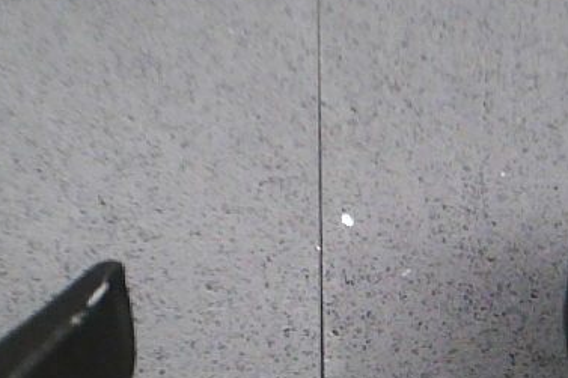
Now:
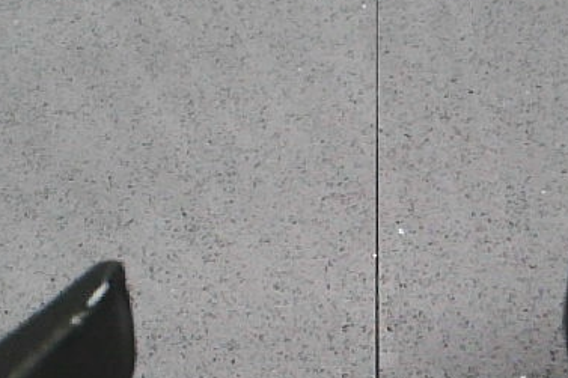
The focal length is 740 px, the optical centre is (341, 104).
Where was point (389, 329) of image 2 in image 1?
[335, 332]
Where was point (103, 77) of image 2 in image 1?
[2, 39]
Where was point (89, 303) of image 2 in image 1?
on the gripper
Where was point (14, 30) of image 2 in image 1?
out of view
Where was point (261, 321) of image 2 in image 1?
[193, 326]
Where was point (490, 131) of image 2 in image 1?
[445, 104]
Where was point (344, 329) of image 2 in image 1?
[285, 333]
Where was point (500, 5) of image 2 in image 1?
out of view
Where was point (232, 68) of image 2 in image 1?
[153, 29]
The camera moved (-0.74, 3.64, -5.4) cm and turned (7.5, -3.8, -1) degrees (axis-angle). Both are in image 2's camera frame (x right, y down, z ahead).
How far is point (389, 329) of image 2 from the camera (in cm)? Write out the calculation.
Match in image 1: (335, 332)
Lens distortion: small
Without the rotation = (335, 332) rotated by (-7.5, 3.8, 1) degrees = (380, 444)
Disparity in y = 444 - 329 = 115 px
Pixels from centre = 444 - 104 = 340 px
Depth = (focal length × move down - pixels from centre × move ahead) / disparity = (740 × 3.64 - 340 × (-5.4)) / 115 = (2693.6 - (-1836)) / 115 = 4529.6 / 115 = 39.4 cm
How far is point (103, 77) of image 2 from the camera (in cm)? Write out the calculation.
Match in image 1: (2, 39)
Lens distortion: small
Without the rotation = (2, 39) rotated by (-7.5, 3.8, 1) degrees = (61, 131)
Disparity in y = 131 - 77 = 54 px
Pixels from centre = 131 - 104 = 27 px
Depth = (focal length × move down - pixels from centre × move ahead) / disparity = (740 × 3.64 - 27 × (-5.4)) / 54 = (2693.6 - (-145.8)) / 54 = 2839.4 / 54 = 52.6 cm
